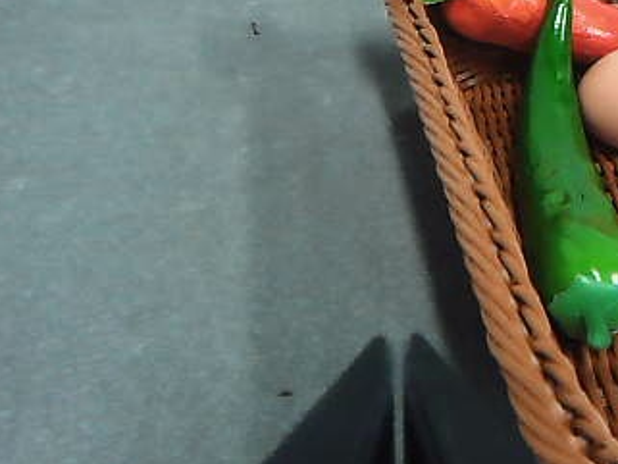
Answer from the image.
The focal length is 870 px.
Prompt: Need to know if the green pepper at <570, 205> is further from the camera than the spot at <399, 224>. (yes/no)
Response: no

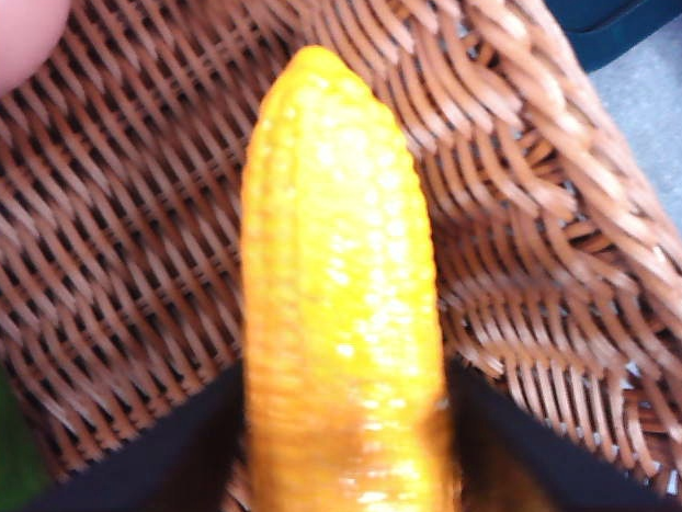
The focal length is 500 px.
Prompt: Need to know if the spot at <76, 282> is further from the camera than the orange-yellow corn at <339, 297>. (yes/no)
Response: yes

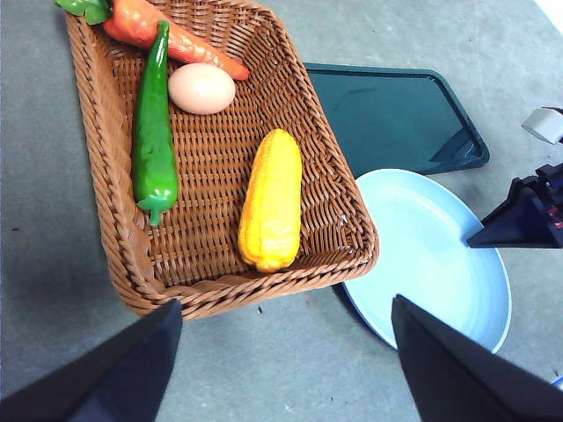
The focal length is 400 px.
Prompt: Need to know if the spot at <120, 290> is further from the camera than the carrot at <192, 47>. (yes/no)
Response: no

